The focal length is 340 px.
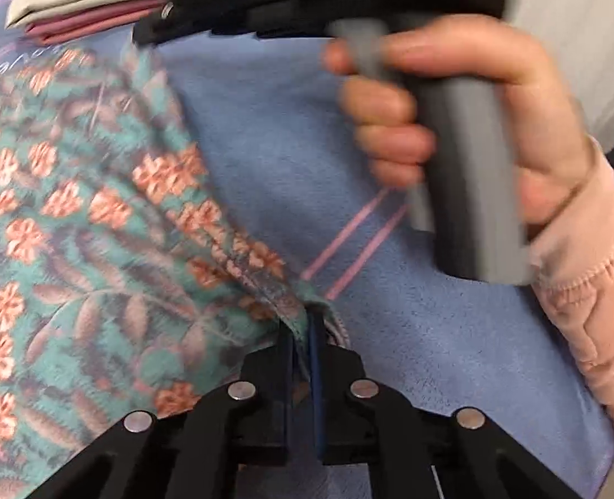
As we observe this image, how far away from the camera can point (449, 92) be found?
10.0cm

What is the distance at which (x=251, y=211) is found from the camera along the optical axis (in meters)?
0.155

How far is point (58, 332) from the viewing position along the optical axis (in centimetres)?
9.7

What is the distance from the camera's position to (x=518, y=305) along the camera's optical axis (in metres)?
0.178

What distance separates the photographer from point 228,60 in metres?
0.212

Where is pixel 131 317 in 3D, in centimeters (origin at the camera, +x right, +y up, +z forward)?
(-6.3, -2.5, 11.1)

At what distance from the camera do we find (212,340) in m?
0.117

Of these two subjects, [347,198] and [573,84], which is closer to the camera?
[347,198]

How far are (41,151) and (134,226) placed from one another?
0.077 metres

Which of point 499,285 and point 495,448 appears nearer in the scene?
point 495,448

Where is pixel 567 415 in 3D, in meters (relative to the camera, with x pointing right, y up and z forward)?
(0.169, -0.110, 0.153)

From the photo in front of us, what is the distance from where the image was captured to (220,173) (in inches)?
6.28

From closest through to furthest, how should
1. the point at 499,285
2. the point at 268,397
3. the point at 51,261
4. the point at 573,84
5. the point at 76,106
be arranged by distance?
the point at 268,397 → the point at 51,261 → the point at 76,106 → the point at 499,285 → the point at 573,84

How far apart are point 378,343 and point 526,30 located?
0.972 metres

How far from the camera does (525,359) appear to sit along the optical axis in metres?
0.162

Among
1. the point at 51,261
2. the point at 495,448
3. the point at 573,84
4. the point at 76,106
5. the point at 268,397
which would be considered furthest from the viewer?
the point at 573,84

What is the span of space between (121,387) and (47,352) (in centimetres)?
3.2

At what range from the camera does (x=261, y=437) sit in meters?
0.072

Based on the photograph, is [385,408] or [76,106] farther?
[76,106]

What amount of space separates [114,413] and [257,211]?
0.105 metres

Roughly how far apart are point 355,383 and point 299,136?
0.466 ft

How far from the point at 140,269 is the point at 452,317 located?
145 millimetres

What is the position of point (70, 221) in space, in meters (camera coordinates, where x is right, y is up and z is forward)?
(-0.098, 0.010, 0.117)
